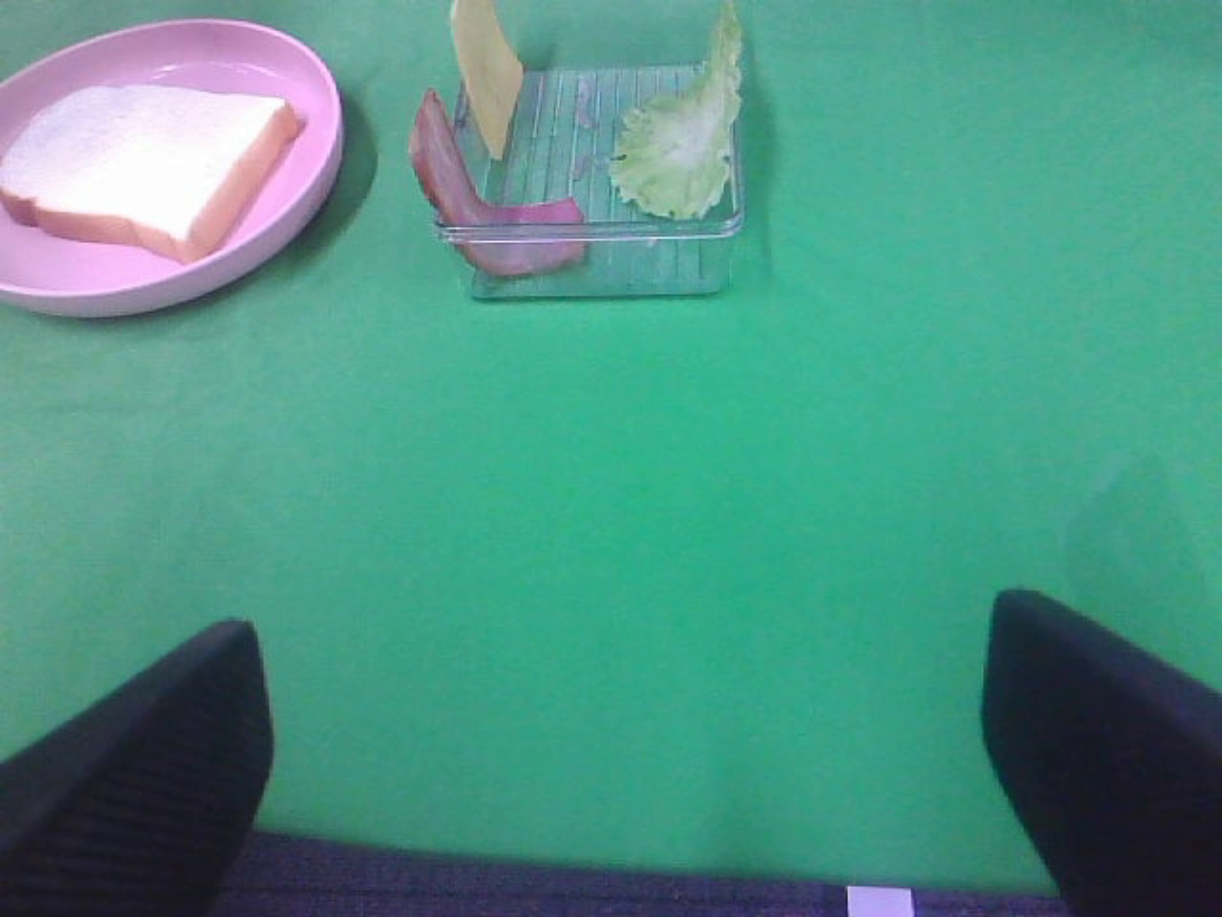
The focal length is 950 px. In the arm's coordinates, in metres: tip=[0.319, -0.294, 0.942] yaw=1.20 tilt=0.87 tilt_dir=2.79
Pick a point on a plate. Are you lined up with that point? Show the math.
Plate: pixel (52, 276)
Spot straight below the gripper: (610, 846)
Error right in the image ≈ -0.267 m
Error up in the image ≈ 0.259 m
Image right, in the arm's axes = (cos(yaw), sin(yaw)) = (cos(1.20), sin(1.20)) = (0.362, 0.932)
Image up, in the arm's axes = (-sin(yaw), cos(yaw)) = (-0.932, 0.362)
Move = error right × image right + error up × image up = -0.267 × (0.362, 0.932) + 0.259 × (-0.932, 0.362) = (-0.338, -0.155) m
Goal = tip + move = (0.319, -0.294) + (-0.338, -0.155) = (-0.019, -0.449) m
Distance to move = √((-0.338)² + (-0.155)²) = 0.372 m
Lined up (within 0.02 m)? 0.372 ≥ 0.02, so no
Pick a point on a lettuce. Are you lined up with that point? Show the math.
Lettuce: pixel (673, 148)
Spot straight below the gripper: (610, 846)
Error right in the image ≈ 0.034 m
Error up in the image ≈ 0.329 m
Image right, in the arm's axes = (cos(yaw), sin(yaw)) = (cos(1.20), sin(1.20)) = (0.362, 0.932)
Image up, in the arm's axes = (-sin(yaw), cos(yaw)) = (-0.932, 0.362)
Move = error right × image right + error up × image up = 0.034 × (0.362, 0.932) + 0.329 × (-0.932, 0.362) = (-0.294, 0.151) m
Goal = tip + move = (0.319, -0.294) + (-0.294, 0.151) = (0.025, -0.143) m
Distance to move = √((-0.294)² + 0.151²) = 0.331 m
Lined up (within 0.02 m)? 0.331 ≥ 0.02, so no
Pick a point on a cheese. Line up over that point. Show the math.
Cheese: pixel (489, 65)
Spot straight below the gripper: (610, 846)
Error right in the image ≈ -0.060 m
Error up in the image ≈ 0.375 m
Image right, in the arm's axes = (cos(yaw), sin(yaw)) = (cos(1.20), sin(1.20)) = (0.362, 0.932)
Image up, in the arm's axes = (-sin(yaw), cos(yaw)) = (-0.932, 0.362)
Move = error right × image right + error up × image up = -0.060 × (0.362, 0.932) + 0.375 × (-0.932, 0.362) = (-0.371, 0.080) m
Goal = tip + move = (0.319, -0.294) + (-0.371, 0.080) = (-0.052, -0.214) m
Distance to move = √((-0.371)² + 0.080²) = 0.380 m
Already lined up (within 0.02 m)? 0.380 ≥ 0.02, so no
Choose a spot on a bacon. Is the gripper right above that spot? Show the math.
Bacon: pixel (434, 151)
Spot straight below the gripper: (610, 846)
Error right in the image ≈ -0.071 m
Error up in the image ≈ 0.260 m
Image right, in the arm's axes = (cos(yaw), sin(yaw)) = (cos(1.20), sin(1.20)) = (0.362, 0.932)
Image up, in the arm's axes = (-sin(yaw), cos(yaw)) = (-0.932, 0.362)
Move = error right × image right + error up × image up = -0.071 × (0.362, 0.932) + 0.260 × (-0.932, 0.362) = (-0.268, 0.028) m
Goal = tip + move = (0.319, -0.294) + (-0.268, 0.028) = (0.051, -0.266) m
Distance to move = √((-0.268)² + 0.028²) = 0.269 m
Lined up (within 0.02 m)? 0.269 ≥ 0.02, so no
